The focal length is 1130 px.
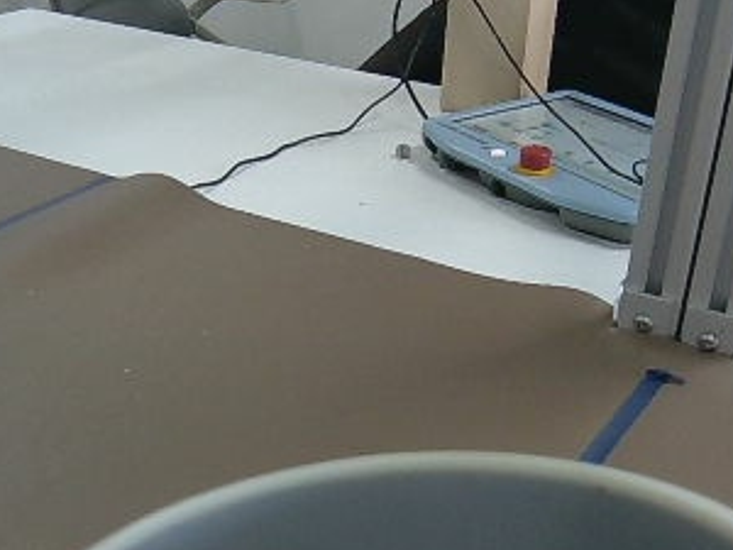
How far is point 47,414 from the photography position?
0.505 metres

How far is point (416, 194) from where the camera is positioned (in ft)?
3.489

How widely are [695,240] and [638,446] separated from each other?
110 millimetres

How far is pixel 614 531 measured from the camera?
0.129m

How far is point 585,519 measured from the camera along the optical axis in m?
0.130

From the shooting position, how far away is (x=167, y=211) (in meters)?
0.730

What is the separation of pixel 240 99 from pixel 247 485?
1217mm

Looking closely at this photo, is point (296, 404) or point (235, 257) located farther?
point (235, 257)

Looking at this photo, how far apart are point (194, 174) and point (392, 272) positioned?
18.63 inches

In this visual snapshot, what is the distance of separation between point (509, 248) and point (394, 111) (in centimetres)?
38.6

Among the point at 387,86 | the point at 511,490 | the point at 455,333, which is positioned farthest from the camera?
the point at 387,86

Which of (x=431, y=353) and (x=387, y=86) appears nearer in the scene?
(x=431, y=353)

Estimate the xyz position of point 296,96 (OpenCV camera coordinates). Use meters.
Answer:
(-0.082, -0.208, 1.338)

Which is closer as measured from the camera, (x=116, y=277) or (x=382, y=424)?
(x=382, y=424)

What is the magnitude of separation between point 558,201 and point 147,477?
60.2cm

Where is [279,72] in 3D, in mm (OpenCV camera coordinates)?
(-109, -253, 1433)

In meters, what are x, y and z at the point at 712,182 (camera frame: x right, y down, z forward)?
(0.160, -0.043, 0.541)

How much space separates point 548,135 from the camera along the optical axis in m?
1.123

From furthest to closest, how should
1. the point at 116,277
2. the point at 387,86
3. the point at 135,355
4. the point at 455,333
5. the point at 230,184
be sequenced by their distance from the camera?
1. the point at 387,86
2. the point at 230,184
3. the point at 116,277
4. the point at 455,333
5. the point at 135,355

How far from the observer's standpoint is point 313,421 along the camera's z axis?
51.2 centimetres

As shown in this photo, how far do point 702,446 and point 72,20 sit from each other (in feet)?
4.392

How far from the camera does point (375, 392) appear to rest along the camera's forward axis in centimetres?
53.7

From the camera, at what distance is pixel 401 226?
3.268 ft
